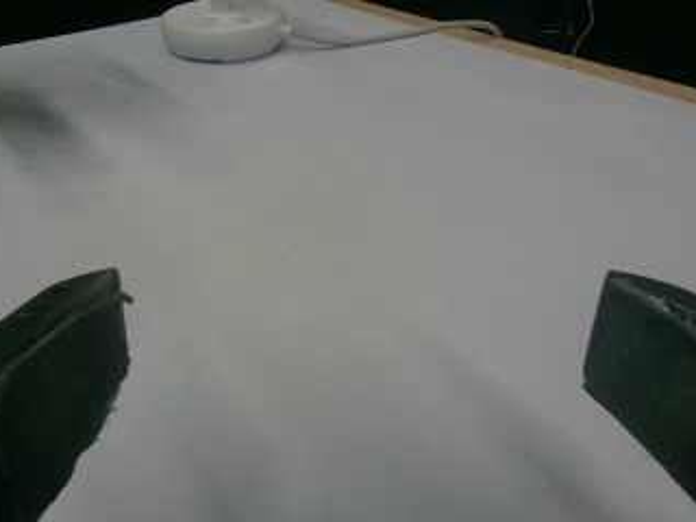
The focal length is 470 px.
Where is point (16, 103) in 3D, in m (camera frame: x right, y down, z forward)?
(-0.256, -0.122, 0.340)

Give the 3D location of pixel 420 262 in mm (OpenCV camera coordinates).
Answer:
(34, 0, 229)

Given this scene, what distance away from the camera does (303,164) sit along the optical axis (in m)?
0.293

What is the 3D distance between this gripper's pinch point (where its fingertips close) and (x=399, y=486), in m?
0.076

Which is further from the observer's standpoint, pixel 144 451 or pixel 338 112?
pixel 338 112

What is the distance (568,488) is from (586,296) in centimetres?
9.2

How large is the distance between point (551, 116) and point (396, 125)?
0.115 meters

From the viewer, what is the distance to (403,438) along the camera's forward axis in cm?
16.1

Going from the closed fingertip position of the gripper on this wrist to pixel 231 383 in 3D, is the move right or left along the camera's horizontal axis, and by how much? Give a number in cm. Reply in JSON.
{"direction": "left", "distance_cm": 4.2}

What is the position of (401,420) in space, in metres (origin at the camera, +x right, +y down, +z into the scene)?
(0.018, 0.055, 0.166)

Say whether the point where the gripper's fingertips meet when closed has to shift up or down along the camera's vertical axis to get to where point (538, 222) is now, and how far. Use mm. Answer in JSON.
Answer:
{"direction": "up", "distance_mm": 26}

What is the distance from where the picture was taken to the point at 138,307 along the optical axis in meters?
0.197

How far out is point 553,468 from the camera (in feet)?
0.516

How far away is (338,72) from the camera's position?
1.337 feet

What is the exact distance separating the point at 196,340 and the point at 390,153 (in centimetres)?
18.0

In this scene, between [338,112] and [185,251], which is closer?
[185,251]

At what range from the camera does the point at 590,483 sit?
0.154 m

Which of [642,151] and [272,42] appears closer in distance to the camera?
[642,151]

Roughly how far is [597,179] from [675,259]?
0.072 meters

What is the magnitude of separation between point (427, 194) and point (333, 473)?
6.64 inches

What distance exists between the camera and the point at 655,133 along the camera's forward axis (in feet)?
1.123

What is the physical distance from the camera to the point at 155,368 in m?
0.175

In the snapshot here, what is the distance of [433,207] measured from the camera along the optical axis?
263mm

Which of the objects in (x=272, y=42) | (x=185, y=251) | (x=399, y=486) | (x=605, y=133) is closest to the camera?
(x=399, y=486)

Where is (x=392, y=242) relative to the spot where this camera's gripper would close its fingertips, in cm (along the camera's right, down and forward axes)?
(2.3, -1.6, 12.6)

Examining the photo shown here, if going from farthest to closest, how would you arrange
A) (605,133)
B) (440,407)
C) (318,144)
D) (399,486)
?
1. (605,133)
2. (318,144)
3. (440,407)
4. (399,486)

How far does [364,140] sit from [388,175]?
4.5cm
